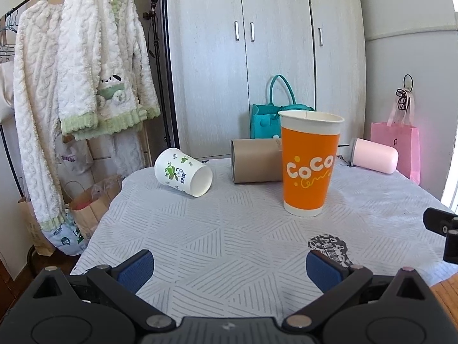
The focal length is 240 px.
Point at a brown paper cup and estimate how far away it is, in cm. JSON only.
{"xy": [257, 159], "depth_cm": 38.5}
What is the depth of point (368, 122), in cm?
115.2
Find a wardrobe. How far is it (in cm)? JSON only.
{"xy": [228, 46], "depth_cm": 92.3}
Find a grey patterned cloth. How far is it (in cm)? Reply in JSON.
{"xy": [228, 250], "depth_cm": 26.5}
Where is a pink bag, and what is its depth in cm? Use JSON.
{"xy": [400, 136], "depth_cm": 82.2}
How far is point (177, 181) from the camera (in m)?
0.374
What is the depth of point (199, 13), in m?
0.830
